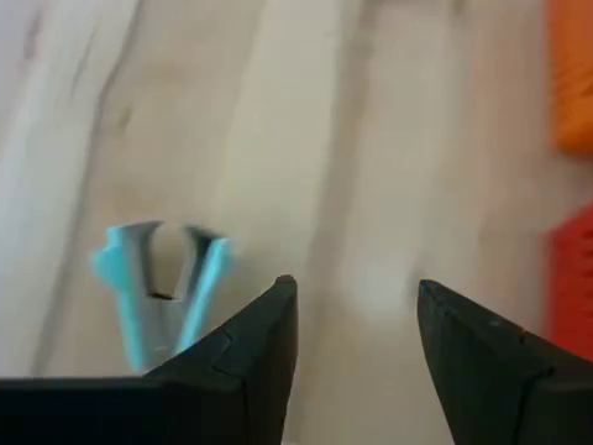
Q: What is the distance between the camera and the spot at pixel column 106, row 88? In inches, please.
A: 9.6 inches
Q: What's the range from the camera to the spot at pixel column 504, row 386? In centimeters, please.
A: 6.2 centimeters
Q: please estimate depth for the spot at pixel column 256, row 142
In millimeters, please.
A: 229 millimeters
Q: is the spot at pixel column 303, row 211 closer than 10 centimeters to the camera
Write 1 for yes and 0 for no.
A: 0
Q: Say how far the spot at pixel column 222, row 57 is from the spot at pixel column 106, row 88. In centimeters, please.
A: 7.1 centimeters
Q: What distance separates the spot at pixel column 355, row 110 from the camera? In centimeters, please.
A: 23.3 centimeters
